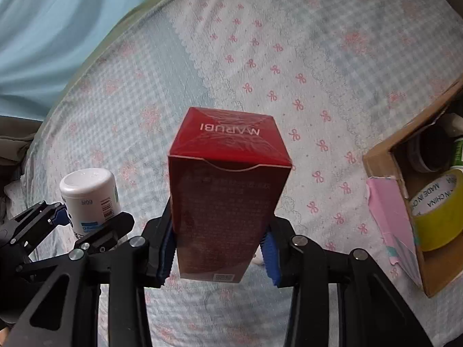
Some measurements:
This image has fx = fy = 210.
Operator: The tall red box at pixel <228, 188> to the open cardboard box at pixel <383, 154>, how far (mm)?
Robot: 150 mm
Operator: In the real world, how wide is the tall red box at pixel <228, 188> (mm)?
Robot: 41 mm
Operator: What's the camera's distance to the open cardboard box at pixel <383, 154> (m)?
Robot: 0.14 m
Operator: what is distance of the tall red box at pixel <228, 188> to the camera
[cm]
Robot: 7 cm
